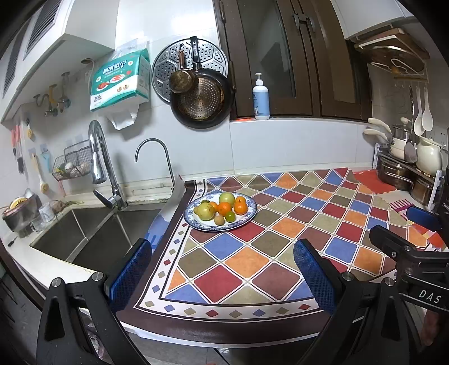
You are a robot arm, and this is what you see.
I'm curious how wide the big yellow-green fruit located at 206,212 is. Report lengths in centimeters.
Roughly 4.9 cm.
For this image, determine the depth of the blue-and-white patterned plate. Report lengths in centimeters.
Approximately 48.5 cm.
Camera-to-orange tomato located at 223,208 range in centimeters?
It's about 48.2 cm away.
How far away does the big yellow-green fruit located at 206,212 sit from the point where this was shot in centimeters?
Close to 46.8 cm.
